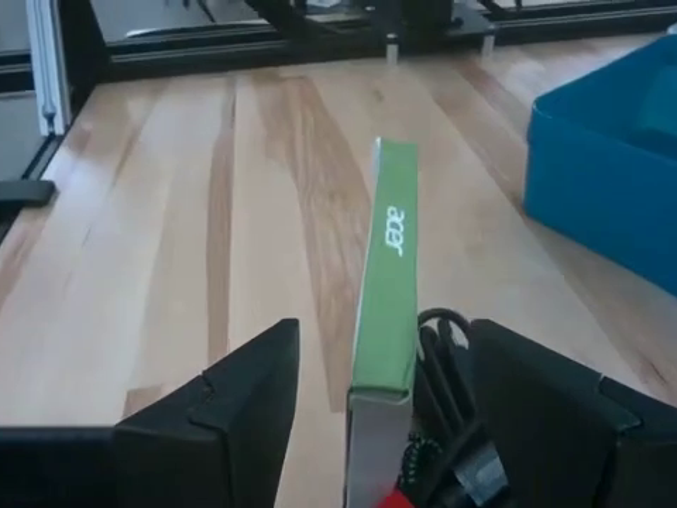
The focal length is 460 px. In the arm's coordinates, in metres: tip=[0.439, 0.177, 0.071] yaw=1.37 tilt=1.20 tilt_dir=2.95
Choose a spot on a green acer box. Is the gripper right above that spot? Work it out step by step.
Green acer box: at (380, 402)
Where the gripper would land: (386, 339)
Gap right in the image ≈ -0.002 m
Gap up in the image ≈ -0.015 m
Image right, in the arm's axes = (cos(yaw), sin(yaw)) = (cos(1.37), sin(1.37)) = (0.199, 0.980)
Image up, in the arm's axes = (-sin(yaw), cos(yaw)) = (-0.980, 0.199)
Move = gap right × image right + gap up × image up = -0.002 × (0.199, 0.980) + (-0.015) × (-0.980, 0.199) = (0.014, -0.005) m
Target = tip + move = (0.439, 0.177) + (0.014, -0.005) = (0.453, 0.172) m
Length of the move = √(0.014² + (-0.005)²) = 0.015 m
Lined up (within 0.02 m)? 0.015 < 0.02, so yes
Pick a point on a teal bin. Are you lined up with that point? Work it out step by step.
Teal bin: at (659, 170)
Where the gripper would land: (386, 339)
Gap right in the image ≈ 0.131 m
Gap up in the image ≈ 0.111 m
Image right, in the arm's axes = (cos(yaw), sin(yaw)) = (cos(1.37), sin(1.37)) = (0.199, 0.980)
Image up, in the arm's axes = (-sin(yaw), cos(yaw)) = (-0.980, 0.199)
Move = gap right × image right + gap up × image up = 0.131 × (0.199, 0.980) + 0.111 × (-0.980, 0.199) = (-0.083, 0.150) m
Target = tip + move = (0.439, 0.177) + (-0.083, 0.150) = (0.356, 0.327) m
Length of the move = √((-0.083)² + 0.150²) = 0.171 m
Lined up (within 0.02 m)? 0.171 ≥ 0.02, so no
